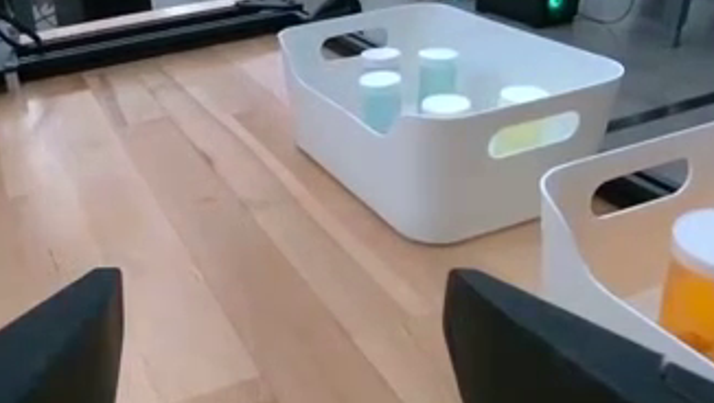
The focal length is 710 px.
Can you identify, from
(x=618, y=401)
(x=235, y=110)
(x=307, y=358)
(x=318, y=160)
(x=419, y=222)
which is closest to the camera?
(x=618, y=401)

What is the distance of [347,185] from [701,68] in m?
2.483

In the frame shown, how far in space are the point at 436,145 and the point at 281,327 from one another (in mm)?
120

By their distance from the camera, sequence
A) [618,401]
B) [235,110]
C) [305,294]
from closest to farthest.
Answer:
[618,401] → [305,294] → [235,110]

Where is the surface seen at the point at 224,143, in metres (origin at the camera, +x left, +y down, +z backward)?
(0.102, -0.044, -0.537)

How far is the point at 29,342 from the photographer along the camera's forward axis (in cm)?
7.5

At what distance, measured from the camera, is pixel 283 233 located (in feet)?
1.402

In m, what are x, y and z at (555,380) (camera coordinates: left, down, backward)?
(-0.021, 0.019, -0.082)

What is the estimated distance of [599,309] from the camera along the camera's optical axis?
296 mm

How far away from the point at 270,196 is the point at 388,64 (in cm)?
12.6

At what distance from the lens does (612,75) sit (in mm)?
432

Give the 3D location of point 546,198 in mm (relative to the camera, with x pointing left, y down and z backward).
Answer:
(-74, -1, -304)

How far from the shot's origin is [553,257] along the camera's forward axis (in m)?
0.314

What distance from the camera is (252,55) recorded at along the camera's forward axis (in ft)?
2.375

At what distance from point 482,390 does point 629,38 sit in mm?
3067

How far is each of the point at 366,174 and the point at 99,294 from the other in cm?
34.6

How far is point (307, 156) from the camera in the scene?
518mm

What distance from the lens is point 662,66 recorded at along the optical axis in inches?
104.63

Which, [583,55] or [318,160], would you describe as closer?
[583,55]

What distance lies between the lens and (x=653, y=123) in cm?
223.8

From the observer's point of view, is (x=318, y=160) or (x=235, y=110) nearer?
(x=318, y=160)

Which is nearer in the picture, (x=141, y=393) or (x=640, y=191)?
(x=141, y=393)

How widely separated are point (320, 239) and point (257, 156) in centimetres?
12.3
